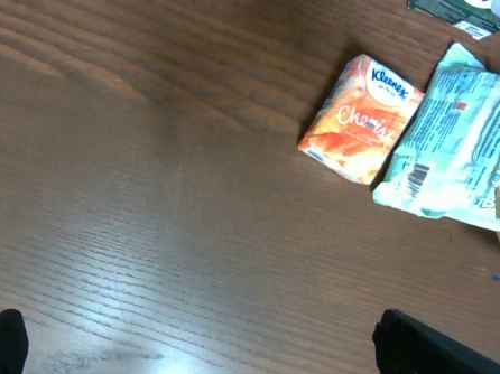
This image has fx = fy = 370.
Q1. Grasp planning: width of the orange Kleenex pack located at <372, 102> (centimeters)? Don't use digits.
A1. Five centimetres

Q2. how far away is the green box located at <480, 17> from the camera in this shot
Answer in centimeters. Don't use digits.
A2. Twenty-five centimetres

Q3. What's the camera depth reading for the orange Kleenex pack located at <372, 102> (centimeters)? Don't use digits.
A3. Twenty-four centimetres

